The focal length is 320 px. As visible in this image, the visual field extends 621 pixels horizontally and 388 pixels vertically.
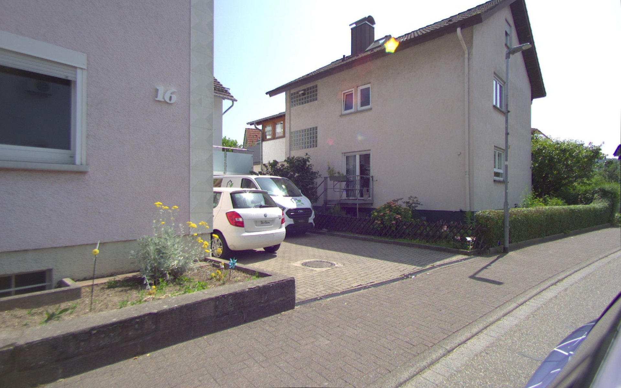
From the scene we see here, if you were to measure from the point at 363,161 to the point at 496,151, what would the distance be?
21.2 feet

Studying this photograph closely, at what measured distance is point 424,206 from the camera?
38.7 feet

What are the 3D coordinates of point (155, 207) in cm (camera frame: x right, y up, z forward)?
(-220, -24, 466)

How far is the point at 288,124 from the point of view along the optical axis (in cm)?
1719

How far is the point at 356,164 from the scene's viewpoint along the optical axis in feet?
46.4

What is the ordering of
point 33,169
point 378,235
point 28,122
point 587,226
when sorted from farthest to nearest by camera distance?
1. point 587,226
2. point 378,235
3. point 28,122
4. point 33,169

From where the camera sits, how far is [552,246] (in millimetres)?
8586

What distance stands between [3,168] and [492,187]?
12.9 m

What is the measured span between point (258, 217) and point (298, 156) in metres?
10.3

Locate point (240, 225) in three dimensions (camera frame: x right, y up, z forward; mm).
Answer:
(-1327, -675, 6483)

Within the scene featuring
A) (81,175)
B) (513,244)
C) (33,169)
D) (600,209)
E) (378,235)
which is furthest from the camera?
(600,209)

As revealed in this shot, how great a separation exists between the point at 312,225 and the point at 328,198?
16.7 ft

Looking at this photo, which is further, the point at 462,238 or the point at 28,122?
the point at 462,238

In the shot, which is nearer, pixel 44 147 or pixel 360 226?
pixel 44 147

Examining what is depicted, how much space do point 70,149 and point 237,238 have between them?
3150 millimetres

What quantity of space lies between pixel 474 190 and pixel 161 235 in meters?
9.75

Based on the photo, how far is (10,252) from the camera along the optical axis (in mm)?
3544

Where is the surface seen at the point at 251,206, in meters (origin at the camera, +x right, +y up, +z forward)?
(-1.19, -0.33, 6.96)

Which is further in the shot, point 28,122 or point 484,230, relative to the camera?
point 484,230

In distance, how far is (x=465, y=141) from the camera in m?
10.7

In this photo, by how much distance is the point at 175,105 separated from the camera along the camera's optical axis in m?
4.92

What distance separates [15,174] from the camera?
356cm

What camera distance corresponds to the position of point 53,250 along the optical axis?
381 cm
